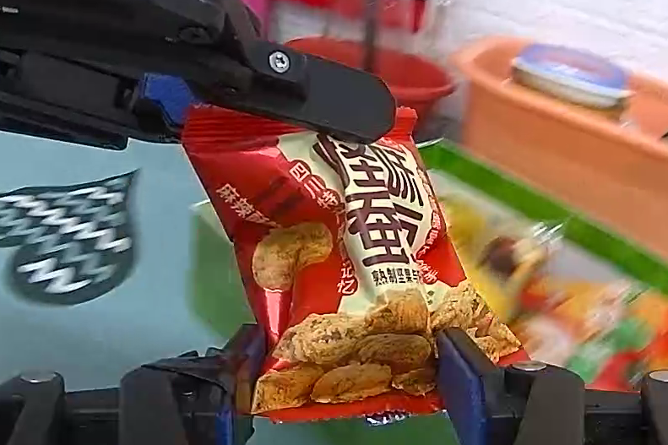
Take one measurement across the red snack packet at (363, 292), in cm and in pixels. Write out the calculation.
Actual span ≈ 6.6 cm
Opposite edges: (322, 134), (395, 411)
Apparent span = sqrt((395 - 322)^2 + (411 - 134)^2) = 286 px
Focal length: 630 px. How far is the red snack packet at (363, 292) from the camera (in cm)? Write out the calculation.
Depth = focal length * actual span / apparent span = 630 * 6.6 / 286 = 14.5 cm
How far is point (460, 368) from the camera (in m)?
0.108
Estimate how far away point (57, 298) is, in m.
0.325
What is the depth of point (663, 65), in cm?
61.8
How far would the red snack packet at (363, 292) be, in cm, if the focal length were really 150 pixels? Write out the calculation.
Depth = focal length * actual span / apparent span = 150 * 6.6 / 286 = 3.5 cm
